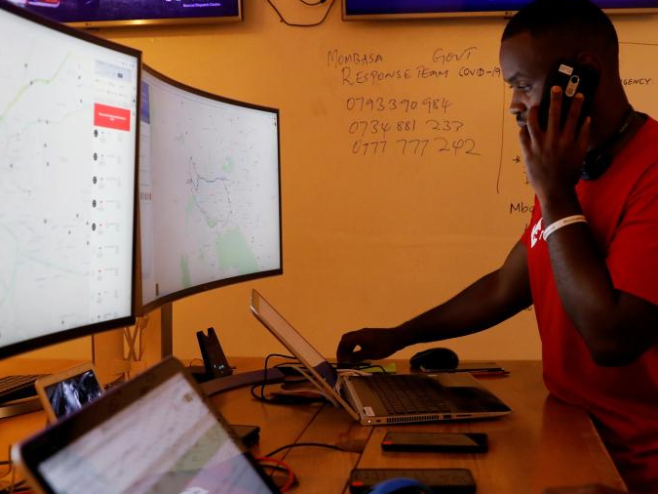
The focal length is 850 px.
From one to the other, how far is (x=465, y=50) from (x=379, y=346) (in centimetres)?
145

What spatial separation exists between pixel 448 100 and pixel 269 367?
1.42m

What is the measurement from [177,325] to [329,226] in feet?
2.14

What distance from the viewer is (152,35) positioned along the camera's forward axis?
304 cm

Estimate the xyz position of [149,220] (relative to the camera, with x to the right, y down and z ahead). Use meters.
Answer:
(-0.28, -0.04, 1.36)

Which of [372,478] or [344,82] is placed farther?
[344,82]

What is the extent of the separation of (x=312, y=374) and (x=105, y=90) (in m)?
0.57

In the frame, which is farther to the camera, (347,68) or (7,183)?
(347,68)

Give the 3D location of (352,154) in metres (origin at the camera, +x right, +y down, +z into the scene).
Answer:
(0.08, -0.32, 2.96)

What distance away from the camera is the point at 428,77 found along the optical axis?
9.55 feet

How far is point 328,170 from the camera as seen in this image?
2975 mm

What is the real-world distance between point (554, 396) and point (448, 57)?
1.63 m

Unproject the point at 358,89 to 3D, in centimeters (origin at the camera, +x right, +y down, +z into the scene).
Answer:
(10, -55, 294)

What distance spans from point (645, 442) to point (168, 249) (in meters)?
0.86

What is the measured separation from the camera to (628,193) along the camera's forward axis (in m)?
1.50

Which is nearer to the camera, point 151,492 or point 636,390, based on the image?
point 151,492

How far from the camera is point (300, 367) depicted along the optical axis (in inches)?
62.1

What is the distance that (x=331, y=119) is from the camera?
9.71ft

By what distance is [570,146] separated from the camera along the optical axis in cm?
150

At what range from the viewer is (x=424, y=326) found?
198 centimetres

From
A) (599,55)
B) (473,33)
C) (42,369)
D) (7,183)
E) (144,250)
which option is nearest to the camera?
(7,183)

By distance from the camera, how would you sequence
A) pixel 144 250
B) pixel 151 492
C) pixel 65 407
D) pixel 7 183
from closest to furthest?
pixel 151 492
pixel 7 183
pixel 65 407
pixel 144 250

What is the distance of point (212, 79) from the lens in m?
3.01
